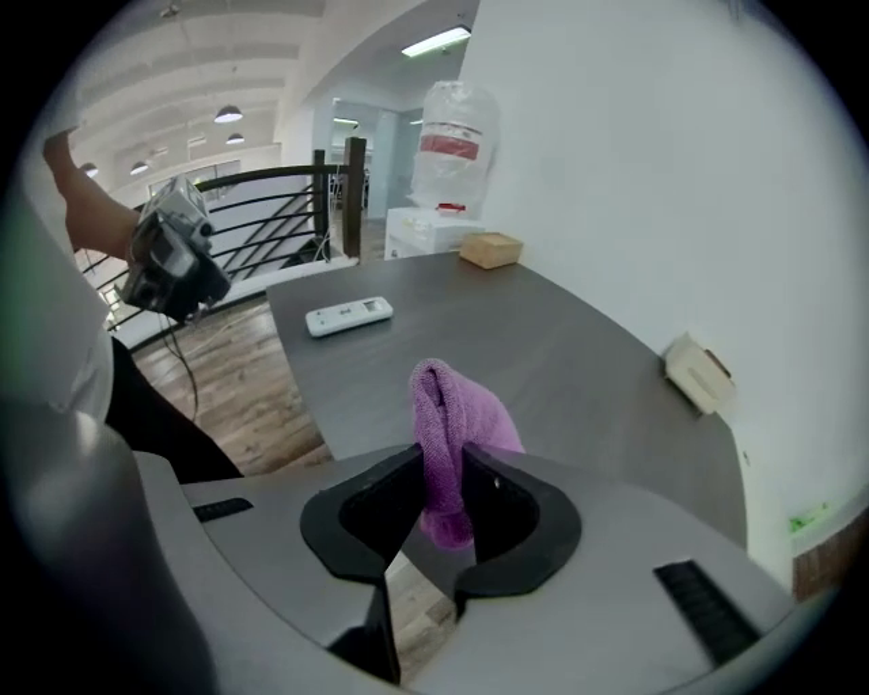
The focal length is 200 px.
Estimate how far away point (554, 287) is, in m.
0.633
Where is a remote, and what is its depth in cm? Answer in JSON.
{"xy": [349, 316], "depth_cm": 29.5}
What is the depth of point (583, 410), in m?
0.270
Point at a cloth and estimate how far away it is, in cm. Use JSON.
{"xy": [455, 416], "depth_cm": 10.2}
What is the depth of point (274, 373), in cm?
108.2
